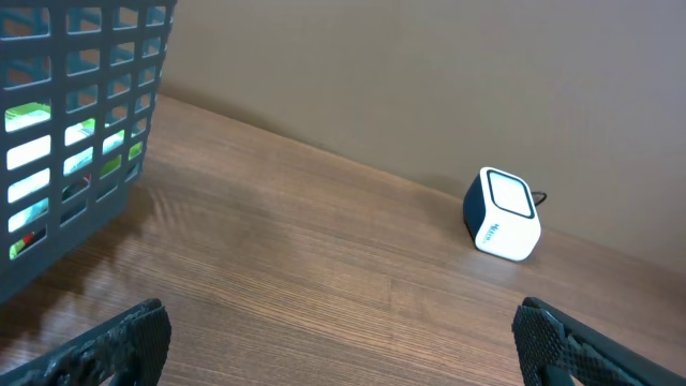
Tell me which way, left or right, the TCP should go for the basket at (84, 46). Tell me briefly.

Confirmed: left.

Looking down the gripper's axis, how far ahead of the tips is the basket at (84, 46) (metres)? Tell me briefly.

0.134 metres in the pointing direction.

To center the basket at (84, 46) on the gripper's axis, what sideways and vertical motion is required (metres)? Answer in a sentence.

Go 0.142 metres to the left and 0.062 metres up.

